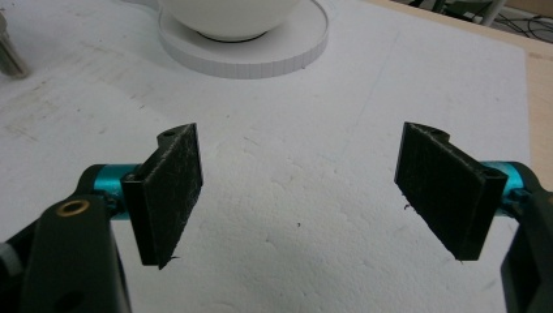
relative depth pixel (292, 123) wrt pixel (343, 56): -2.2 inches
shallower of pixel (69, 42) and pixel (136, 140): Pixel (136, 140)
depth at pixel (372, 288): 5.5 inches
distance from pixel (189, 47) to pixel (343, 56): 5.5 inches
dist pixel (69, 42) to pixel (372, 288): 12.4 inches
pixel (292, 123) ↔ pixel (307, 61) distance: 3.0 inches
